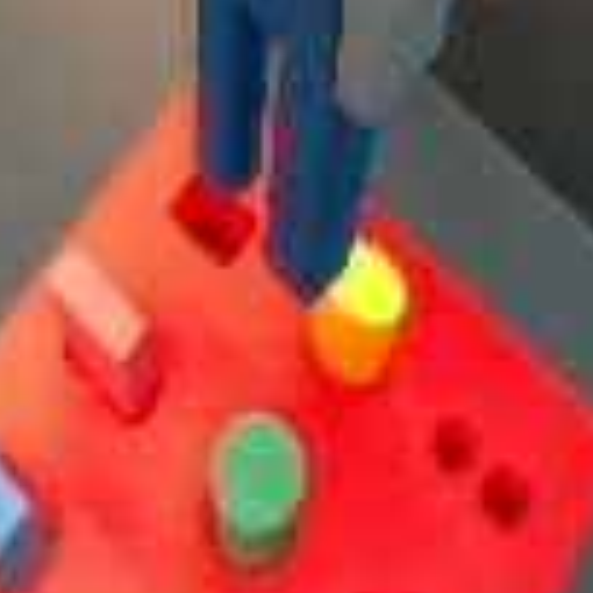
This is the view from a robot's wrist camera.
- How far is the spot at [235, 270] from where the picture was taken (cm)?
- 40.7cm, roughly.
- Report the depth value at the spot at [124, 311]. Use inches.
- Somewhere near 13.5in.
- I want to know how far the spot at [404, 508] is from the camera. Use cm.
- Around 38.4cm.
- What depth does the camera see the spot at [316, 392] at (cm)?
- Maybe 39.5cm.
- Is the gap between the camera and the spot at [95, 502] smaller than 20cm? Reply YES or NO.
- NO
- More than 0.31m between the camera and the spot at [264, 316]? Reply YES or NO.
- YES
